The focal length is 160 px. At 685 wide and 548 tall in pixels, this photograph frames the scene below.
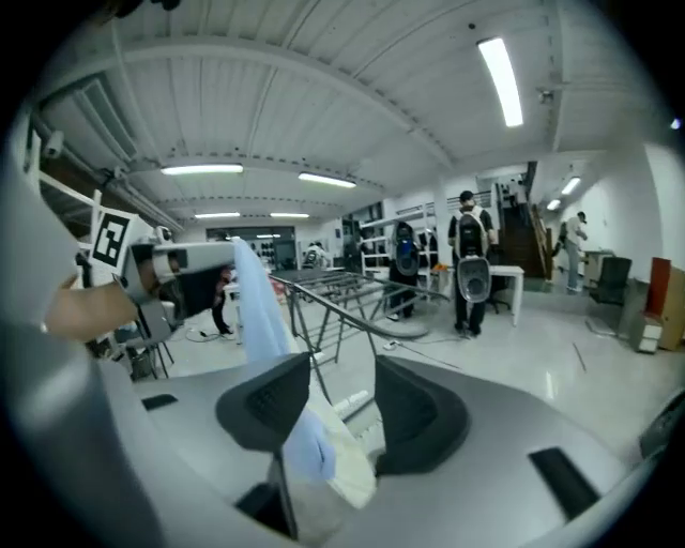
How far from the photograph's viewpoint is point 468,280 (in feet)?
4.883

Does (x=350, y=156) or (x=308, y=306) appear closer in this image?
(x=350, y=156)

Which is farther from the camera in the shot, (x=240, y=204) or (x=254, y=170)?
(x=240, y=204)

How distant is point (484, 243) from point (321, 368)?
6.831ft

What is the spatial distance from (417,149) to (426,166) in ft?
2.486

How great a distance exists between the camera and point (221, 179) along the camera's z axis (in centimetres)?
258.0

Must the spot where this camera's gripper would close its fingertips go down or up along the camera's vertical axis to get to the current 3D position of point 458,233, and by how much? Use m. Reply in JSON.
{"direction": "up", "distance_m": 0.507}

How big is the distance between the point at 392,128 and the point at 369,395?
128.70 inches

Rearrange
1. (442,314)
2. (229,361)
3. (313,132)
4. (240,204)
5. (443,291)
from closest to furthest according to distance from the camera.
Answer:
(229,361)
(313,132)
(442,314)
(443,291)
(240,204)

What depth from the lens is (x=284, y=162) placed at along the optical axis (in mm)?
2528

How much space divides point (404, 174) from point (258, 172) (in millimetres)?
3283

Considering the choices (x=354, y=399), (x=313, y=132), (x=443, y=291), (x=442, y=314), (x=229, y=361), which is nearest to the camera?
(x=354, y=399)

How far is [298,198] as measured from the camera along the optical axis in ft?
14.795

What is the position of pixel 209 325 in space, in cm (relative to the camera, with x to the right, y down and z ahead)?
(-263.9, 95.6, 251.0)

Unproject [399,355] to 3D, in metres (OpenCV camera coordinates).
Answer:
(0.553, 0.806, 1.499)

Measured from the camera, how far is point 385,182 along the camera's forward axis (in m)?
3.838

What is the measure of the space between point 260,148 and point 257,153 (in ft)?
0.512

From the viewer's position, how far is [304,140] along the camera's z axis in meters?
2.054

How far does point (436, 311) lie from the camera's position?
253.5cm

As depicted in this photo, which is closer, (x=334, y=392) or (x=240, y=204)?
(x=334, y=392)

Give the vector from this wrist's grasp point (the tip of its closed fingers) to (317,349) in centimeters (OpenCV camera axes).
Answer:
(-14.4, 34.1, 71.5)

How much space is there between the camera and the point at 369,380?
122.4cm

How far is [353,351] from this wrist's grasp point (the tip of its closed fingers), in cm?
177.1

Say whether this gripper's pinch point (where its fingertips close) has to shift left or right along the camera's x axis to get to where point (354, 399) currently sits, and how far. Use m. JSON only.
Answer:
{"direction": "right", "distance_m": 0.077}

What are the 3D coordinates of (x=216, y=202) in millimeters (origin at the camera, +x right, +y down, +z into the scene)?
(-3440, -1980, 3418)

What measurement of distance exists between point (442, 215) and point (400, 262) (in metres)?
2.008

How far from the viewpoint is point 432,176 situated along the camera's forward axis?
301.2 cm
